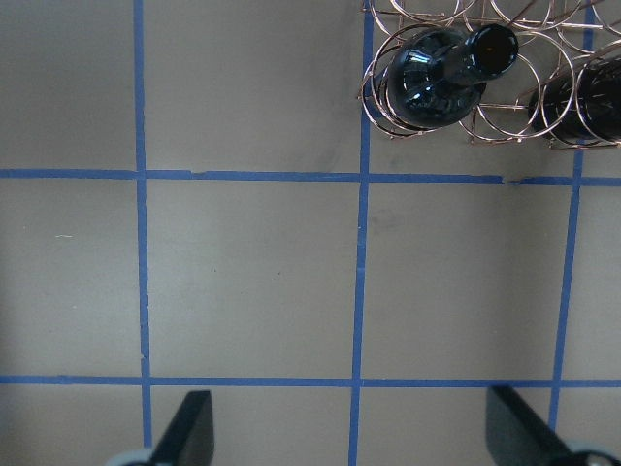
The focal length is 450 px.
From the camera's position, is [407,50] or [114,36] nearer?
[407,50]

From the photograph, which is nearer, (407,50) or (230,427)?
(407,50)

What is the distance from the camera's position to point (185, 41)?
47.1 centimetres

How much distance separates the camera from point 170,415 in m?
0.53

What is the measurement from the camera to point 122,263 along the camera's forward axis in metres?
0.50

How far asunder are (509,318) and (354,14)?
0.38 metres

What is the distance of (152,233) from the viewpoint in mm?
498

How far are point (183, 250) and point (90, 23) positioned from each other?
0.26m

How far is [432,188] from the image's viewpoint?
19.57 inches

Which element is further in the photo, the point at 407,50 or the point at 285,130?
the point at 285,130

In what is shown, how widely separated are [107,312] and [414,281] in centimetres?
35.1

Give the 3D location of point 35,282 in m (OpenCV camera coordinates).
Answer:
(-0.316, 0.060, 0.503)

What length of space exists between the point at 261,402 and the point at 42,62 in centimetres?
44.5

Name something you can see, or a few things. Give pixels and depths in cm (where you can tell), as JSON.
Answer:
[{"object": "wine bottle", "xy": [432, 82], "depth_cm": 30.2}, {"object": "blue-taped table", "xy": [253, 282], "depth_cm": 50.7}, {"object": "wine basket", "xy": [500, 136]}]

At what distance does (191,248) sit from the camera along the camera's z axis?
50.1cm

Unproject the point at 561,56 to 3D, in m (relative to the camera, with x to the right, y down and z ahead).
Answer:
(0.262, -0.185, 0.477)

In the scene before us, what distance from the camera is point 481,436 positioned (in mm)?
538

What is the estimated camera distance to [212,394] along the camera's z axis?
1.722 ft
